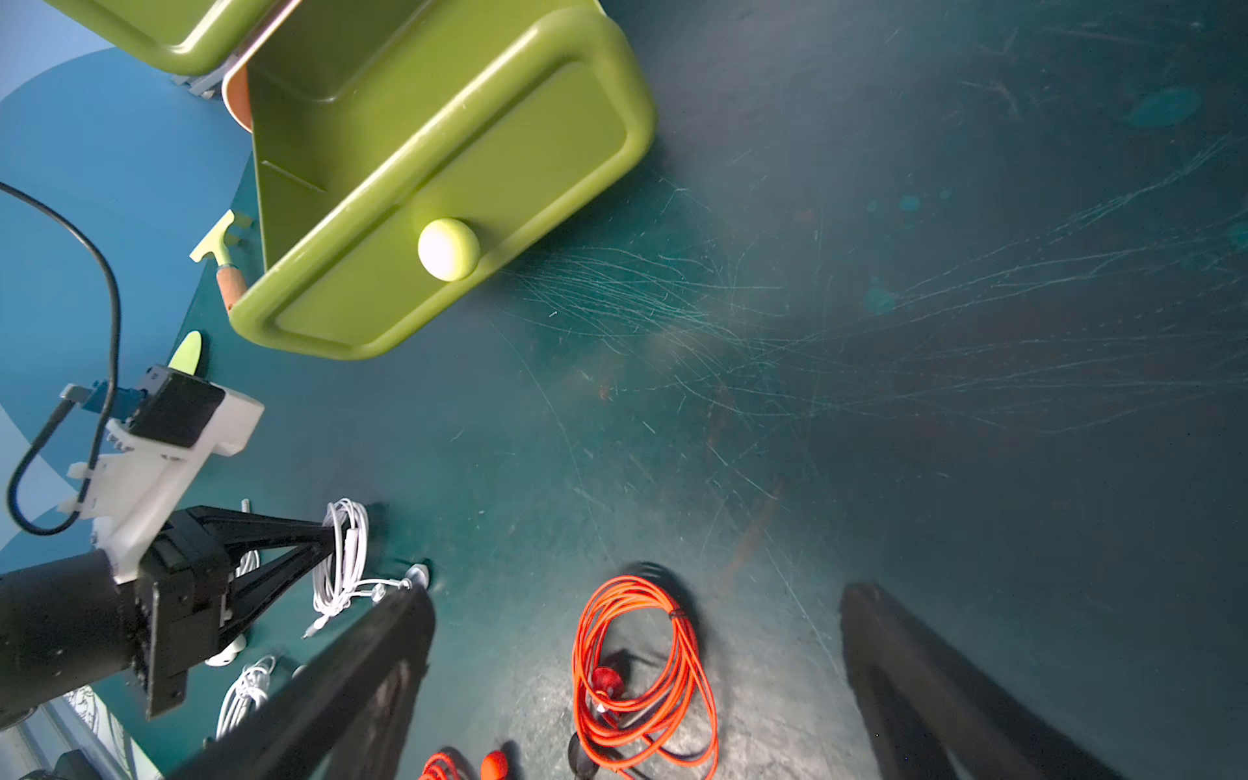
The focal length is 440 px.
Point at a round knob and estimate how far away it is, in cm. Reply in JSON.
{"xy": [448, 247], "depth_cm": 17.9}
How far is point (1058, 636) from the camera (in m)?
0.14
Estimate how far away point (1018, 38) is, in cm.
20.1
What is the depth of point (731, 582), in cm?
19.2
